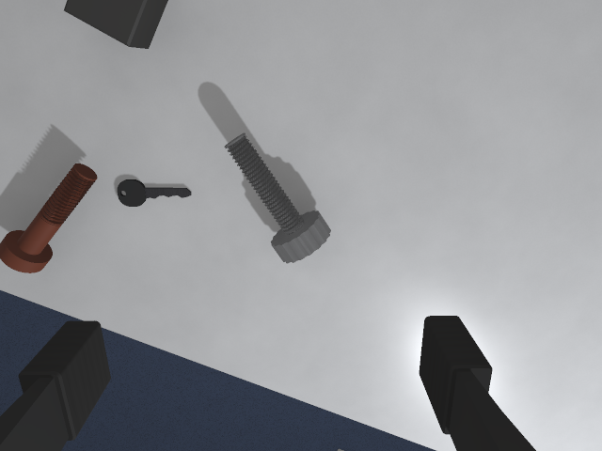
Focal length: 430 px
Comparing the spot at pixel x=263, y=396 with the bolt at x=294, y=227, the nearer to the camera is the bolt at x=294, y=227.
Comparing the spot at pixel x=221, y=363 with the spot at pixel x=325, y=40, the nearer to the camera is the spot at pixel x=325, y=40.
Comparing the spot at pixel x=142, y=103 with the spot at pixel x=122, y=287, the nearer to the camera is the spot at pixel x=142, y=103.
